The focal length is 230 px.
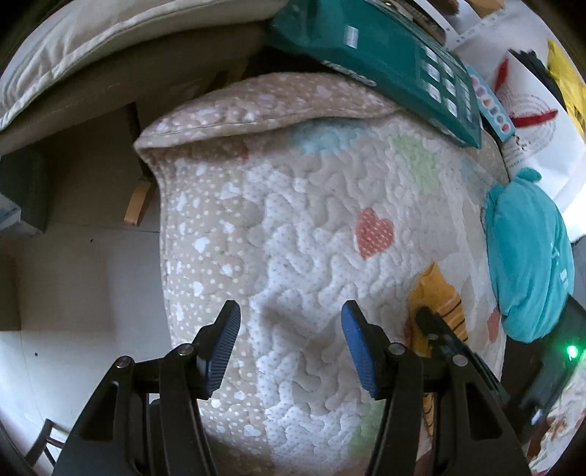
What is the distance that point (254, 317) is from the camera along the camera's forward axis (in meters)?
0.140

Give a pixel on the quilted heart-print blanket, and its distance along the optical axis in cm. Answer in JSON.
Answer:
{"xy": [300, 234], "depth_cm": 15.4}

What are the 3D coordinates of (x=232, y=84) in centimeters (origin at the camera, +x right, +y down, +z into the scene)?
(-4.8, -13.2, 14.4)

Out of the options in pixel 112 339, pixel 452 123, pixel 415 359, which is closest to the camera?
pixel 415 359

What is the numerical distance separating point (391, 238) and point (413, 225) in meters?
0.041

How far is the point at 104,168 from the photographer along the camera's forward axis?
328mm

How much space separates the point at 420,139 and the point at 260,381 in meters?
0.312

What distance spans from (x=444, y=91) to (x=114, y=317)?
633mm

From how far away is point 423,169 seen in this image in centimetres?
22.5

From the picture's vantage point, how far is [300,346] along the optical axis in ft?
0.472

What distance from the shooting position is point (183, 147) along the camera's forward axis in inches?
6.59

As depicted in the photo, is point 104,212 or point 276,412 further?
point 104,212

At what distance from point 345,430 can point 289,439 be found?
0.049m

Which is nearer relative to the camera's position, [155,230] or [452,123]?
[452,123]

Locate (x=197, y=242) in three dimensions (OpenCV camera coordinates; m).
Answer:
(-0.067, -0.003, 0.152)

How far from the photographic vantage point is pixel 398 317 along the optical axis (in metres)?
0.179

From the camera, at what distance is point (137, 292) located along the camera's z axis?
1.119ft

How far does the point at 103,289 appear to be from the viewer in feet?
1.025
